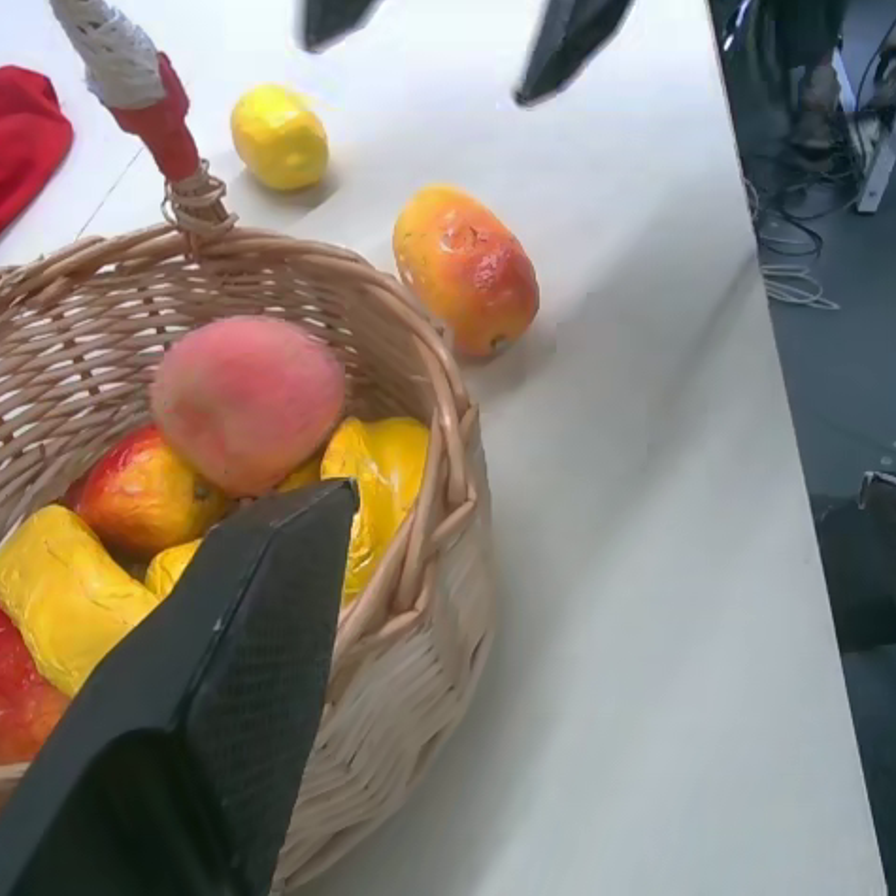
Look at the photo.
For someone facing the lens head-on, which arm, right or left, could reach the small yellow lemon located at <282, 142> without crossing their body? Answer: right
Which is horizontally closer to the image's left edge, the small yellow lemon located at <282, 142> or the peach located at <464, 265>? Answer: the small yellow lemon
